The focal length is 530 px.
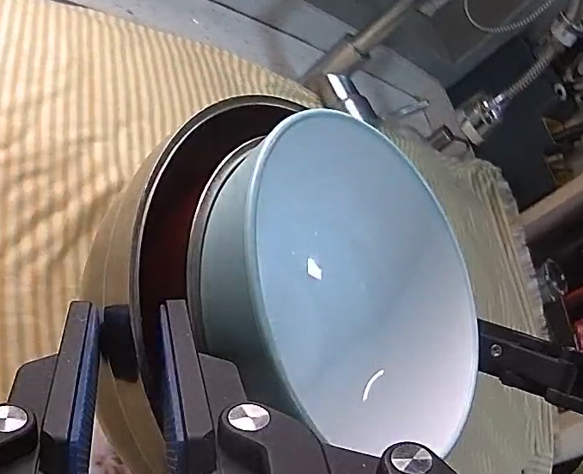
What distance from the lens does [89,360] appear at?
0.309ft

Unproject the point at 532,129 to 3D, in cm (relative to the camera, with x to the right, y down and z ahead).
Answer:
(38.5, -14.9, 75.3)

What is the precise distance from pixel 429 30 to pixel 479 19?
9.0cm

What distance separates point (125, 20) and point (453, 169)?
0.479 metres

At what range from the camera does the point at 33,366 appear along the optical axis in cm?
8.9

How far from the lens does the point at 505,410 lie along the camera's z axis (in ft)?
1.850

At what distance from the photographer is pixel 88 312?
10.8cm

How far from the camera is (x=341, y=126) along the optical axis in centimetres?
15.6

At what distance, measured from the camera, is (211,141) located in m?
0.146

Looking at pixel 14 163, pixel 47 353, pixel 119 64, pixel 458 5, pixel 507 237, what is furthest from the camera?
pixel 458 5

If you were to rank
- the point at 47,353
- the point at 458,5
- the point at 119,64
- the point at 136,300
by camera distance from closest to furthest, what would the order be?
the point at 136,300 → the point at 47,353 → the point at 119,64 → the point at 458,5

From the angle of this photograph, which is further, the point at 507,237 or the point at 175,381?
the point at 507,237

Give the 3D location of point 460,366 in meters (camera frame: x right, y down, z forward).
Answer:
(0.058, 0.043, 0.168)

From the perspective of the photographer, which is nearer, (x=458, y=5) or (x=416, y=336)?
(x=416, y=336)

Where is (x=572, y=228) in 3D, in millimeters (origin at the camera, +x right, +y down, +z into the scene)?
(436, 0, 729)

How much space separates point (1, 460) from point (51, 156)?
10.11 inches

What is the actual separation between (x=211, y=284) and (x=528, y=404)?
2.100 feet

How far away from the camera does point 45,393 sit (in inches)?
3.24

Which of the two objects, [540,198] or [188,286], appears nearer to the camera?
[188,286]

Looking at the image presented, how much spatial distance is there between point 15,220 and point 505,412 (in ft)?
1.816

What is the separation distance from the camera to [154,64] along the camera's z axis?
0.393 m

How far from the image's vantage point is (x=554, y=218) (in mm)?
704

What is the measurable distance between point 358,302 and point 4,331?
0.574 ft
